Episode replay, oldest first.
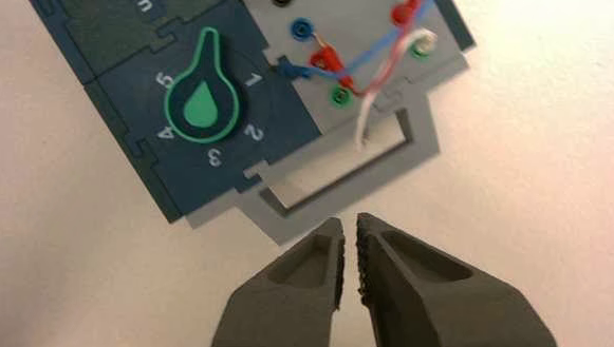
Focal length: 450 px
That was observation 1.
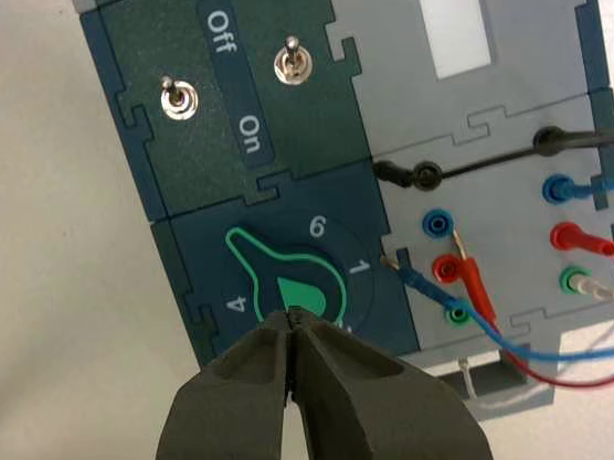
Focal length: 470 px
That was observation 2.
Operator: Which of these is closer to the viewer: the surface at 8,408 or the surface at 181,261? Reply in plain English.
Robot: Of the two, the surface at 8,408 and the surface at 181,261, the one nearest the camera is the surface at 181,261.
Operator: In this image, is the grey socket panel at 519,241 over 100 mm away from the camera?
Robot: Yes
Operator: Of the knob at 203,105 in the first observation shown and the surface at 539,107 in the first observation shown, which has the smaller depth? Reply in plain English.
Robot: From the camera's viewpoint, the closer of the knob at 203,105 in the first observation shown and the surface at 539,107 in the first observation shown is the knob at 203,105 in the first observation shown.
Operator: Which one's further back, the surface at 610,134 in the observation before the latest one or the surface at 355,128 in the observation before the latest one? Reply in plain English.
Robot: As for the surface at 610,134 in the observation before the latest one and the surface at 355,128 in the observation before the latest one, the farther away is the surface at 610,134 in the observation before the latest one.
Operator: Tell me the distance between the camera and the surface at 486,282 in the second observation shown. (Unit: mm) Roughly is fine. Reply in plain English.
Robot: The surface at 486,282 in the second observation shown has a depth from the camera of 234 mm.
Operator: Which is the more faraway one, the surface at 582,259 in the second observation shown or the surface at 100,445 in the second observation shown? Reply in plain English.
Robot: Given the surface at 582,259 in the second observation shown and the surface at 100,445 in the second observation shown, the farther one from the lens is the surface at 100,445 in the second observation shown.
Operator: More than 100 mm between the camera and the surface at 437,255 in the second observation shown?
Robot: Yes
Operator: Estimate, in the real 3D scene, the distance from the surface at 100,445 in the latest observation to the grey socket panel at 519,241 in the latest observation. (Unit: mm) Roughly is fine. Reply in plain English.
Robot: Measured point to point, the surface at 100,445 in the latest observation and the grey socket panel at 519,241 in the latest observation are 315 mm apart.
